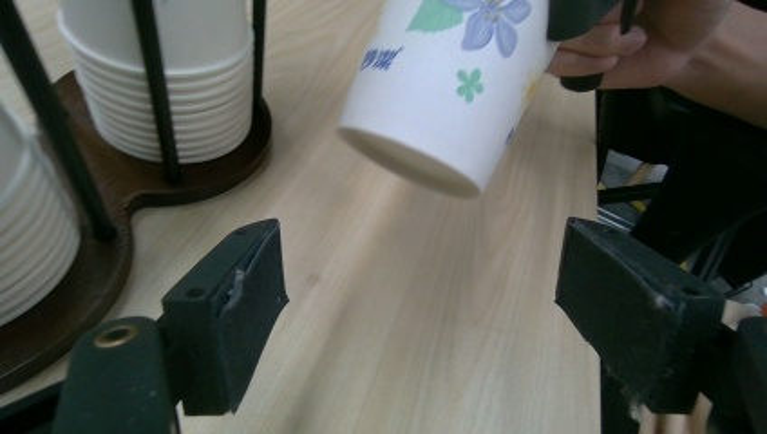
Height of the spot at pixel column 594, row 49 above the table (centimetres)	10
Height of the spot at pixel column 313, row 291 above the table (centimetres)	0
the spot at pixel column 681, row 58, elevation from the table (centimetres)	10
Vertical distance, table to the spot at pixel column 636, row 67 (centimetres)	9
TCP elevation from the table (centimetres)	8
